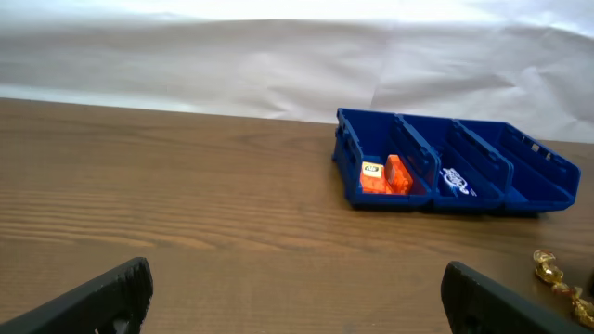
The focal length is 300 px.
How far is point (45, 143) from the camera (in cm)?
44.4
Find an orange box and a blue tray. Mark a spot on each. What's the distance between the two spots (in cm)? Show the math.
Orange box: pixel (399, 179), depth ~ 39.1 cm
Blue tray: pixel (521, 176), depth ~ 45.3 cm
Gap across the image ~ 20.8 cm
Depth gap = 45.3 - 39.1 = 6.2 cm
Distance = sqrt(gap across the image**2 + depth gap**2) = sqrt(20.8**2 + 6.2**2) = 21.7 cm
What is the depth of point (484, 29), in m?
0.527
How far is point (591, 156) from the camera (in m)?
0.620
